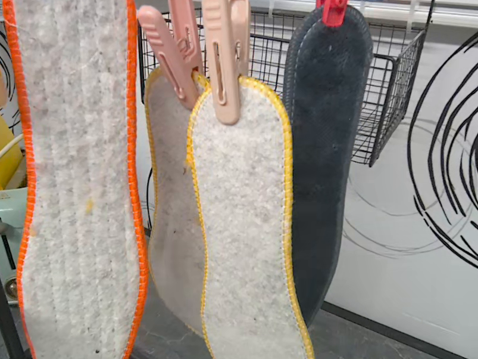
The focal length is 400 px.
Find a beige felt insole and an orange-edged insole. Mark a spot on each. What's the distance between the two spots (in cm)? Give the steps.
Beige felt insole: at (258, 342), depth ≈ 24.9 cm
Orange-edged insole: at (71, 18), depth ≈ 18.5 cm
Offset across the image ≈ 18.3 cm
Depth offset = 24.9 - 18.5 = 6.4 cm
Total distance = sqrt(offset across the image^2 + depth offset^2) = sqrt(18.3^2 + 6.4^2) = 19.4 cm
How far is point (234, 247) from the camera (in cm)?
23.9
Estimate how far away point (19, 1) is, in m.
0.177
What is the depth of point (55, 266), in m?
0.231
